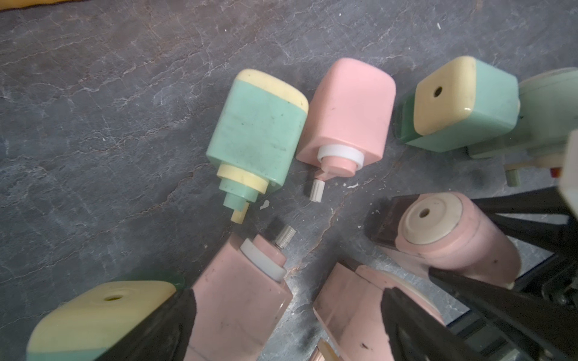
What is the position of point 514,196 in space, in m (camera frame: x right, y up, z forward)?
(0.167, -0.009, 0.147)

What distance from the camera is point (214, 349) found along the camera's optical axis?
0.108m

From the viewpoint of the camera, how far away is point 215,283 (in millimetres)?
113

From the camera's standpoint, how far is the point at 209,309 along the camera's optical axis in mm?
111

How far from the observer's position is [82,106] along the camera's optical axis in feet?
0.586

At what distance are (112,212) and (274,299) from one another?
15.9 cm

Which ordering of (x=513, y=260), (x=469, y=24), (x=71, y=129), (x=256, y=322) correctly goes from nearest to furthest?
(x=256, y=322) → (x=513, y=260) → (x=71, y=129) → (x=469, y=24)

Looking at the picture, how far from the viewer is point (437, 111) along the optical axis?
18.1cm

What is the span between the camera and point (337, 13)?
0.242 meters

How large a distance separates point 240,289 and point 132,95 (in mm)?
192

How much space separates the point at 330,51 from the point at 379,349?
263 millimetres

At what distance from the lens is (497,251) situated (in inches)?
5.54

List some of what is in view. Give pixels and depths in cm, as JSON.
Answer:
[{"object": "green sharpener", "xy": [259, 131], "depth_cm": 12.7}]

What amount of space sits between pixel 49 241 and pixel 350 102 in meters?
0.259

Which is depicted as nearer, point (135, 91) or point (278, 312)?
point (278, 312)

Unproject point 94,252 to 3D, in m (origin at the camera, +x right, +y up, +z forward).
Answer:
(-0.162, -0.055, 0.169)

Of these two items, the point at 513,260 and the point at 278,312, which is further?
the point at 513,260

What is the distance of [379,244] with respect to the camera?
0.682ft
